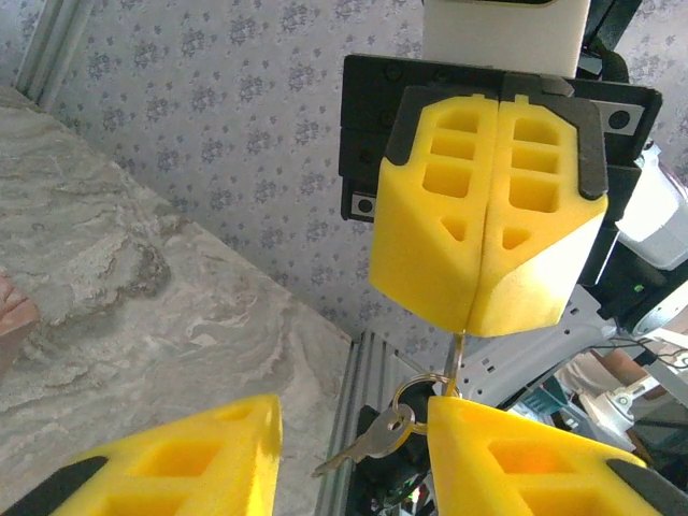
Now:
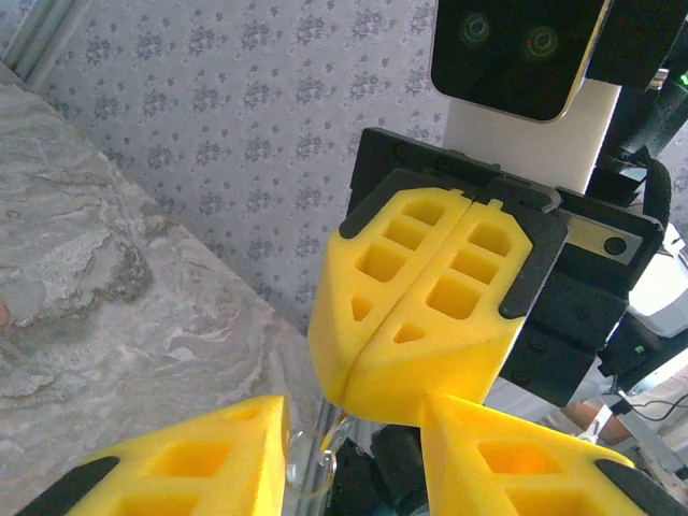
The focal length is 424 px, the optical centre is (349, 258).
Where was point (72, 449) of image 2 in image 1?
[110, 428]
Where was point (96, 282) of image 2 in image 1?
[118, 281]
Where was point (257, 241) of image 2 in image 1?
[268, 230]
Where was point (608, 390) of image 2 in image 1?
[616, 333]
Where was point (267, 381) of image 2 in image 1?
[288, 360]
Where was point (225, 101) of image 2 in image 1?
[222, 98]
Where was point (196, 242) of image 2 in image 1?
[210, 237]
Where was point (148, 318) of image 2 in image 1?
[170, 310]
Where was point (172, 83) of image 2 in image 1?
[171, 87]
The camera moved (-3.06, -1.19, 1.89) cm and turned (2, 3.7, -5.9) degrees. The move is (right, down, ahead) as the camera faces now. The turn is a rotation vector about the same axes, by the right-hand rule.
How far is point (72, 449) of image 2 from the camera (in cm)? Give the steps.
Same point in image 1: (110, 428)
Lens distortion: small
Without the rotation = (110, 428) rotated by (-2, -3.7, 5.9) degrees = (51, 424)
Shift in y = 424 - 449 = -25 px
Pixels from centre = 424 - 258 = 166 px
Depth = (focal length × move down - pixels from centre × move ahead) / shift = (424 × (-1.19) - 166 × 1.89) / (-25) = (-504.56 - 313.74) / (-25) = -818.3 / (-25) = 32.7 cm
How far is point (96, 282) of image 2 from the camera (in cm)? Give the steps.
Same point in image 1: (118, 281)
Lens distortion: small
Without the rotation = (118, 281) rotated by (-2, -3.7, 5.9) degrees = (79, 271)
Shift in x = 79 - 96 = -17 px
Pixels from centre = 79 - 349 = -270 px
Depth = (focal length × move right - pixels from centre × move ahead) / shift = (424 × (-3.06) - (-270) × 1.89) / (-17) = (-1297.44 - (-510.3)) / (-17) = -787.14 / (-17) = 46.3 cm
